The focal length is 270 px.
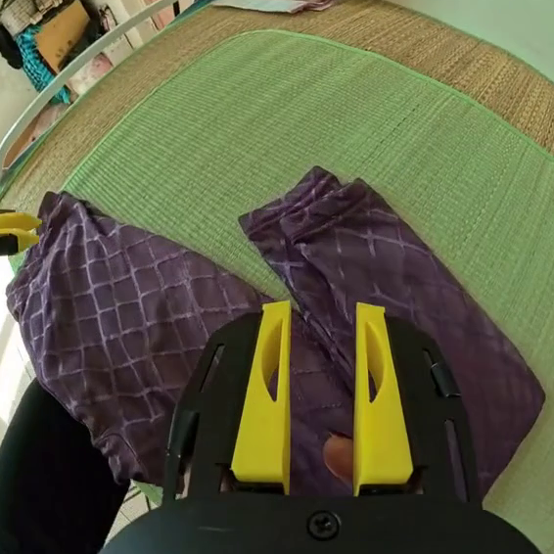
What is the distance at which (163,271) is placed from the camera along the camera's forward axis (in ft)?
0.850

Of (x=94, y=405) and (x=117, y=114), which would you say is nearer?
(x=94, y=405)

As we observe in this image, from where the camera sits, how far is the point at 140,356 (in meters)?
0.242

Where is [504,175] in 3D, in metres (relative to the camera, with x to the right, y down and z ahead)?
(0.254, -0.129, 0.238)

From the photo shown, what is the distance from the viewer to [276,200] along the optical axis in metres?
0.266

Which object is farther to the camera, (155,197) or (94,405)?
(155,197)

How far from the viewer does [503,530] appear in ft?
0.087

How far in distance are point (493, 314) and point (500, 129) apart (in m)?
0.254

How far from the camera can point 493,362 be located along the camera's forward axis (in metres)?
0.182

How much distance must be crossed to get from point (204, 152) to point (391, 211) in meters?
0.227

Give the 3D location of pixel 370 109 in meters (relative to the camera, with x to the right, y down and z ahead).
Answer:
(0.105, -0.210, 0.295)

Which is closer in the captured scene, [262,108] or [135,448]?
[135,448]

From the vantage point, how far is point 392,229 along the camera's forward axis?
232mm

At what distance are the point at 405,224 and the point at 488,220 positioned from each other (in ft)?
0.326

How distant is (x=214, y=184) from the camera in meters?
0.297

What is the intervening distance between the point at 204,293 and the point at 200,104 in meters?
0.286

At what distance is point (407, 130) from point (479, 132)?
0.098 m

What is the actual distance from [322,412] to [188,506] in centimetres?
16.6

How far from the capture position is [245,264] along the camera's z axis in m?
0.261

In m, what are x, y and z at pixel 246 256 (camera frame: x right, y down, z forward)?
(-0.030, -0.019, 0.263)

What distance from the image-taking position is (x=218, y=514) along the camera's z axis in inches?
1.64
